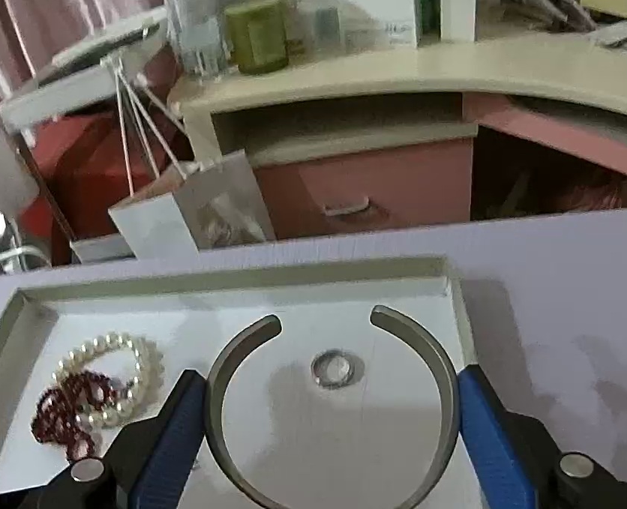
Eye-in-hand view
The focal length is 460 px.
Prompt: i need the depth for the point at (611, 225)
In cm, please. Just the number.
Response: 26.4

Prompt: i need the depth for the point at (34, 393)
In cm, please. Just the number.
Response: 24.7

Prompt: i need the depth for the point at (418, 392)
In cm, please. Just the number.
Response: 20.9

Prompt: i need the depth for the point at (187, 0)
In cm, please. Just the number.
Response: 49.7

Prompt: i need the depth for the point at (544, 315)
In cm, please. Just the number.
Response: 22.7

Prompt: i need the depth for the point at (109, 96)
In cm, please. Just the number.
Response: 50.4

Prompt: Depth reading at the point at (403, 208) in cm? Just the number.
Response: 67.7

